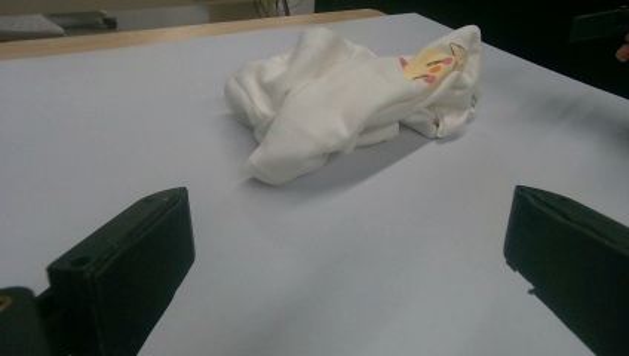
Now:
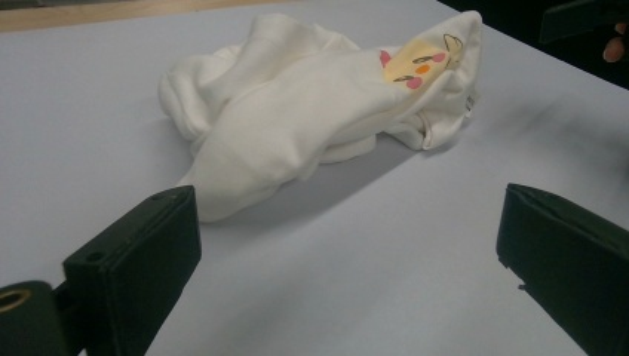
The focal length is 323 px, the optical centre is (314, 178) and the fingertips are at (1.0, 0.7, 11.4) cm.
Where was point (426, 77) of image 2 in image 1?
[439, 75]
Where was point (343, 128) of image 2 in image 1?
[379, 110]
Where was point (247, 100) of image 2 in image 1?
[304, 90]
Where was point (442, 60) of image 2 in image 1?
[450, 62]
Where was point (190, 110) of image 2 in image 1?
[257, 100]
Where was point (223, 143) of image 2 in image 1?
[290, 119]
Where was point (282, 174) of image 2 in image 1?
[335, 142]
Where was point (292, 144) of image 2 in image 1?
[343, 120]
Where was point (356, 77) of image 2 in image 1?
[385, 74]
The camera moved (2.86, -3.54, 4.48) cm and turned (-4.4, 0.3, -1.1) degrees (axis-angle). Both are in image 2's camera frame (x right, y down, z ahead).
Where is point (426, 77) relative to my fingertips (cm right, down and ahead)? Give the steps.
In image 1: (439, 75)
Lens distortion: small
Without the rotation = (439, 75) rotated by (4.4, -0.3, 1.1) degrees = (443, 50)
Shift in y = 50 − 77 = -27 px
Pixels from centre = 50 − 178 = -128 px
Depth = (focal length × move down − pixels from centre × move ahead) ÷ shift = (323 × (-3.54) − (-128) × 4.48) ÷ (-27) = (-1143.42 − (-573.44)) ÷ (-27) = -569.98 ÷ (-27) = 21.1 cm
Right of the camera = (x − centre x) × depth ÷ focal length = (426 − 314) × 21.1 ÷ 323 = 7.3 cm
Down from the camera = (y − centre y) × depth ÷ focal length = (77 − 178) × 21.1 ÷ 323 = -6.6 cm
Offset = (right, down, depth) − fingertips = (7.3, -6.6, 21.1) − (1.0, 0.7, 11.4) = (6.3, -7.3, 9.7) cm
Is that point where the fingertips would close? no
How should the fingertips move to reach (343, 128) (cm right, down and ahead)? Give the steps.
In image 1: (379, 110)
Lens distortion: small
Without the rotation = (379, 110) rotated by (4.4, -0.3, 1.1) degrees = (380, 85)
Shift in y = 85 − 128 = -43 px
Pixels from centre = 85 − 178 = -93 px
Depth = (focal length × move down − pixels from centre × move ahead) ÷ shift = (323 × (-3.54) − (-93) × 4.48) ÷ (-43) = (-1143.42 − (-416.64)) ÷ (-43) = -726.78 ÷ (-43) = 16.9 cm
Right of the camera = (x − centre x) × depth ÷ focal length = (343 − 314) × 16.9 ÷ 323 = 1.5 cm
Down from the camera = (y − centre y) × depth ÷ focal length = (128 − 178) × 16.9 ÷ 323 = -2.6 cm
Offset = (right, down, depth) − fingertips = (1.5, -2.6, 16.9) − (1.0, 0.7, 11.4) = (0.5, -3.3, 5.5) cm
Is that point where the fingertips would close? no
